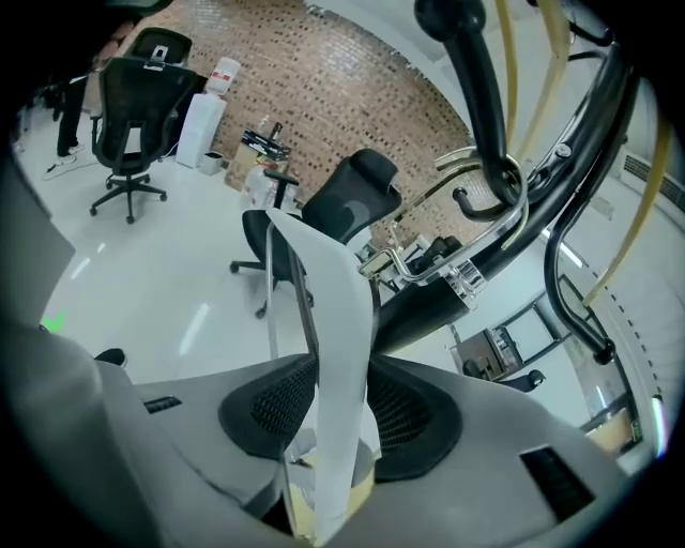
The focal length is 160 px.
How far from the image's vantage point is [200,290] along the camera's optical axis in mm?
1329

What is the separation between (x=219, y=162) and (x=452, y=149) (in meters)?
4.68

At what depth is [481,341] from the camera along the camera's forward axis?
3135mm

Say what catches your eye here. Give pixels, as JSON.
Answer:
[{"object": "black curved peg", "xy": [477, 87]}]

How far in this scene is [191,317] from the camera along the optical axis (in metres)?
1.14

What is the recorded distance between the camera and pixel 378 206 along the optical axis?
141.5cm

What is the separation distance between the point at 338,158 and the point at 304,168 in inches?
28.02

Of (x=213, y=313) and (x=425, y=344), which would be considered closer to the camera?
(x=213, y=313)

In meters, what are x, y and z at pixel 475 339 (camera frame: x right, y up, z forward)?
(3.467, -1.597, 3.295)

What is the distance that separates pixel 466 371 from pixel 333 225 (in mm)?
3300

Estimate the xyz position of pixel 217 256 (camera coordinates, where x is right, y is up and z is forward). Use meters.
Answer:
(-1.396, 0.235, 1.668)

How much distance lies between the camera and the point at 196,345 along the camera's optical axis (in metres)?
1.05

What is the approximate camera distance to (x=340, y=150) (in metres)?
2.73

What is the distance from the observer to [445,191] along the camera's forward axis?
3.23 m

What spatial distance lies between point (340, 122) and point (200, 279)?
333.3 cm

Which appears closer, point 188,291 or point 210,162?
point 188,291

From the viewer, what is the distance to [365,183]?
1419 mm

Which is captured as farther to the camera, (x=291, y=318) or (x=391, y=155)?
(x=391, y=155)
